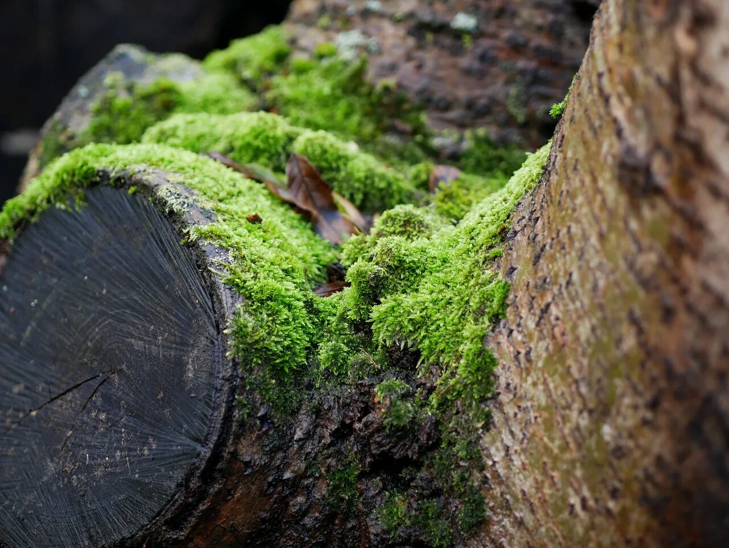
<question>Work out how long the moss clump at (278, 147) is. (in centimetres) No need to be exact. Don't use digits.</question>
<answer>seventeen centimetres</answer>
